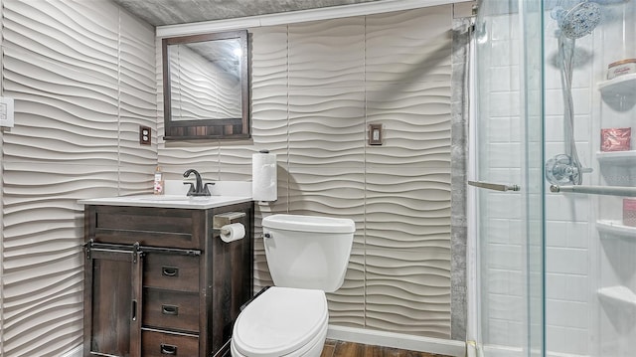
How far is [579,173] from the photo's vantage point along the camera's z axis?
36.2 inches

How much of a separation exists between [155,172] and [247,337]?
5.21 feet

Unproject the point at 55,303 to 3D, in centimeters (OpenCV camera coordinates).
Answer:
(-138, 66, 168)

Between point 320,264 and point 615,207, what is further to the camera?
point 320,264

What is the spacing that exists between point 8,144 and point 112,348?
45.7 inches

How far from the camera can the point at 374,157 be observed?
6.66 feet

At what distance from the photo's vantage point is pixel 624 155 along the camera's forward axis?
82 centimetres

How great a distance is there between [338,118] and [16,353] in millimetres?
2039

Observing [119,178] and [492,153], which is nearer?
[492,153]

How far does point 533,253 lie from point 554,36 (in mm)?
650

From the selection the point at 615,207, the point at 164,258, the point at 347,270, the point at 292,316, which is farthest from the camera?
the point at 347,270

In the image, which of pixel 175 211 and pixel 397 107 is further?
pixel 397 107

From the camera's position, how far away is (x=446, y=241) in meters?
1.94

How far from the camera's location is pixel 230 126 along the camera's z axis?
7.30 feet

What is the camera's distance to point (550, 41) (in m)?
0.93

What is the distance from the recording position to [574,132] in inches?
36.5

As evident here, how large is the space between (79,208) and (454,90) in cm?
228

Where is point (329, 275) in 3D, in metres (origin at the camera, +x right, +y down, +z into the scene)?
(0.06, 0.53, 1.76)

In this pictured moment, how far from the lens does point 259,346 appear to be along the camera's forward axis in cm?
121

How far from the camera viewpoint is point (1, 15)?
1459mm

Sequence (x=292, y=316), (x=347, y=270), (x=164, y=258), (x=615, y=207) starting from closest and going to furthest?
(x=615, y=207) → (x=292, y=316) → (x=164, y=258) → (x=347, y=270)

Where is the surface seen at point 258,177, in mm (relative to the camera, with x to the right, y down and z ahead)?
(-373, -6, 2023)

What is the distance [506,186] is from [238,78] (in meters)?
1.76
